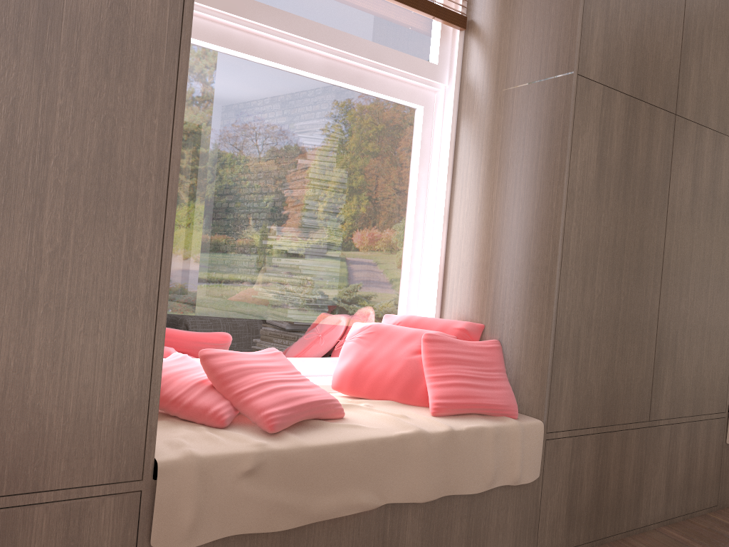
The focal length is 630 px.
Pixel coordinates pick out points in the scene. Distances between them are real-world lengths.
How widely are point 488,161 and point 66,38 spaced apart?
5.63ft

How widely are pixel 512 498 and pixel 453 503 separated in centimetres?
28

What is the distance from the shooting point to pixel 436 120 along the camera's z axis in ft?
9.25

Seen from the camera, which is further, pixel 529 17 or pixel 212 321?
pixel 529 17

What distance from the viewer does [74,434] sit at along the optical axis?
54.3 inches

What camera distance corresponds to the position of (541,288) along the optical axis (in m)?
2.35

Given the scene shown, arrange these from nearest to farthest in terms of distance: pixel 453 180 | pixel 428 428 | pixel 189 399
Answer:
pixel 189 399, pixel 428 428, pixel 453 180

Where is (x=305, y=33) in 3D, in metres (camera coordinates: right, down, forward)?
(-0.22, -0.90, 2.38)

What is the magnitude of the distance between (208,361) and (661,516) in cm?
215

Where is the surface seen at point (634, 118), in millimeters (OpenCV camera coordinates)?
(1082, -620, 2529)

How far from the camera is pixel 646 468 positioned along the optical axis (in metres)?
2.70

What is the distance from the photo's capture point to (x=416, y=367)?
233 cm

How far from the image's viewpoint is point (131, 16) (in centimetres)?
140

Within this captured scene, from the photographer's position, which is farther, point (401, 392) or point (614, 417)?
point (614, 417)

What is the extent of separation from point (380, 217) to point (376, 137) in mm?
341

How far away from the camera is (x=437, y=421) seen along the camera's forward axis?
2.08 meters

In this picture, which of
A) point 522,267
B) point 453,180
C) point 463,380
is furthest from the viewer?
point 453,180

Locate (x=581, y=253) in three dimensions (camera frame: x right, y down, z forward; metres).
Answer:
(0.82, -0.07, 2.37)

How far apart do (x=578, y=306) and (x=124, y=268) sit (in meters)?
1.66

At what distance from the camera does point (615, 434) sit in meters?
2.56

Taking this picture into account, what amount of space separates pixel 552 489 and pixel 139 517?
152cm

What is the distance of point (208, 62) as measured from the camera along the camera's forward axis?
2.25 metres
